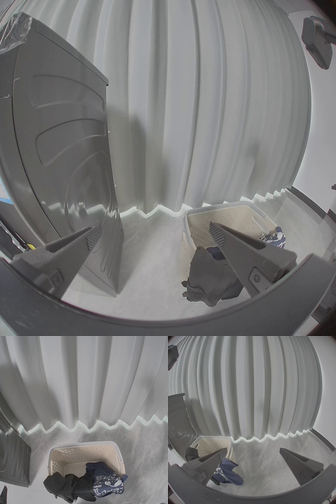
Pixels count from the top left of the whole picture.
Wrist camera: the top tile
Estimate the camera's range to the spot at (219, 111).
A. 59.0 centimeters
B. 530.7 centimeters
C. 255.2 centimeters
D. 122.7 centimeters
A
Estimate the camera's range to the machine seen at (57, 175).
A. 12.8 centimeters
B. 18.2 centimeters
A
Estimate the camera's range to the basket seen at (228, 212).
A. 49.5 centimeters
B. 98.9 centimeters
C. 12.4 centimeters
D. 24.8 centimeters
A
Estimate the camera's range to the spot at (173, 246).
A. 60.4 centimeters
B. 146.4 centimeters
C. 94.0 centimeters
A
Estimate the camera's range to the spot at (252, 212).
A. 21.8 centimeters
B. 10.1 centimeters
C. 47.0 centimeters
C
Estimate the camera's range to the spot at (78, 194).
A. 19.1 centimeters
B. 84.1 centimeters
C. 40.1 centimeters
A
